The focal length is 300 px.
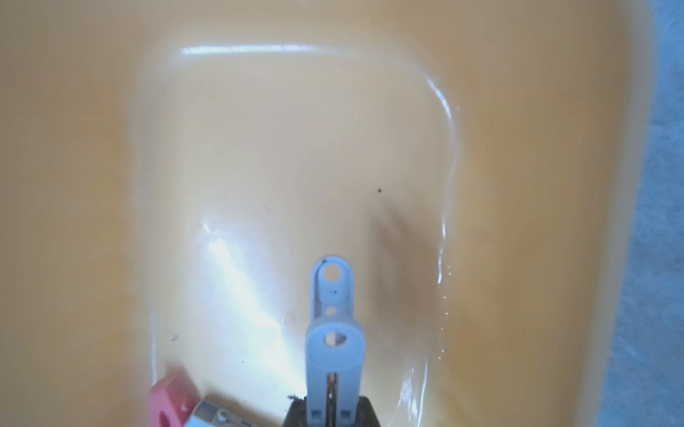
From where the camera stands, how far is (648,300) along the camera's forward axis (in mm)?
139

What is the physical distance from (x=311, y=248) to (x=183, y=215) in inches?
2.26

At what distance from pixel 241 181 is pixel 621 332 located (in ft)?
0.602

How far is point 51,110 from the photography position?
0.097 meters

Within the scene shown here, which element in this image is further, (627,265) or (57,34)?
(627,265)

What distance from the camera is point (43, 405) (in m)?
0.092

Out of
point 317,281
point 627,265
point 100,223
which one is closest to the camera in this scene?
point 317,281

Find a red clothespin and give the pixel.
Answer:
[165, 417]

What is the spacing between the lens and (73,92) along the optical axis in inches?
4.05

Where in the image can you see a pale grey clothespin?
[333,327]

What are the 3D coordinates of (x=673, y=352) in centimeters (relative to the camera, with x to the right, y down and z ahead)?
(15.2, 6.0, 14.0)

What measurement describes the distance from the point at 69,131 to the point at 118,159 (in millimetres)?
19

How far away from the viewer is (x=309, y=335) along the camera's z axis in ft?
0.220

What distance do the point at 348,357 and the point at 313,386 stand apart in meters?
0.012

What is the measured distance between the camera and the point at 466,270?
5.19 inches

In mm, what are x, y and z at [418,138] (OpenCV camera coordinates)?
(32, -29, 131)

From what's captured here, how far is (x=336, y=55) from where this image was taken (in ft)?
0.415

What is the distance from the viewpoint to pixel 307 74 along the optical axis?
4.99 inches

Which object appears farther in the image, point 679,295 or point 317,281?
point 679,295
